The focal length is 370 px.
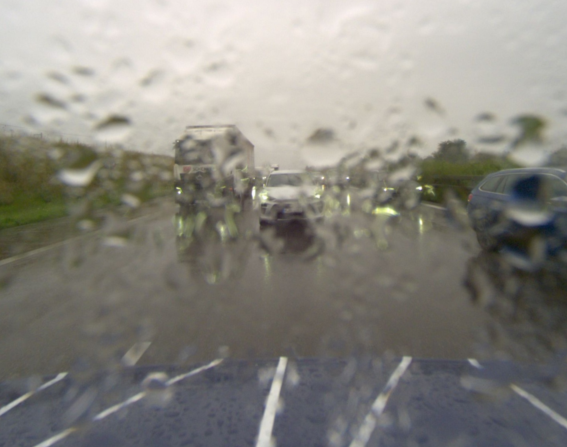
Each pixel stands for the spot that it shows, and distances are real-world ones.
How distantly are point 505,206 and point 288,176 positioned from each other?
21.5 ft

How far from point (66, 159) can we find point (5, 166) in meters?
8.58

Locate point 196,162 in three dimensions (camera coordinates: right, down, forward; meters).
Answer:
(-3.84, -2.75, 16.01)

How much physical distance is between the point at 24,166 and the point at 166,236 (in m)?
15.1

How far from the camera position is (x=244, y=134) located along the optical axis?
73.3ft

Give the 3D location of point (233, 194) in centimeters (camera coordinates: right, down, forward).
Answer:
(-241, -141, 1745)

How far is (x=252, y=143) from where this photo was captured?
29.1 meters

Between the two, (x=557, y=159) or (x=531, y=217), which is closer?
(x=531, y=217)

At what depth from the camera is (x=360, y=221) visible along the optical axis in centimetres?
1152

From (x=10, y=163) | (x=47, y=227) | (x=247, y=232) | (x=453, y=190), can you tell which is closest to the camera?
(x=247, y=232)

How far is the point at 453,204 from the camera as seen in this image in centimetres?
1475

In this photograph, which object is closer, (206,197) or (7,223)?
(7,223)

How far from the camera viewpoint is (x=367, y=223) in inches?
443

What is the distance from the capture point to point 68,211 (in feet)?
51.5

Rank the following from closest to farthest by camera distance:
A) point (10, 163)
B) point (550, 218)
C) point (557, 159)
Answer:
point (550, 218), point (10, 163), point (557, 159)

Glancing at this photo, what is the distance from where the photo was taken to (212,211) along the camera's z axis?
15451 millimetres

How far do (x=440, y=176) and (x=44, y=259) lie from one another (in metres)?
15.7

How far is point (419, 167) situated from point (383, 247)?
13435 mm

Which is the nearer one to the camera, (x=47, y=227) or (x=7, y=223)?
(x=7, y=223)

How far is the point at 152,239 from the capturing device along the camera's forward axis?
9.43 meters

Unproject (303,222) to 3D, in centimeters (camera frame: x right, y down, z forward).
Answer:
(63, -8, 1163)

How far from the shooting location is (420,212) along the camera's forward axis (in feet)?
43.4

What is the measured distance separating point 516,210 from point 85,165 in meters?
28.0
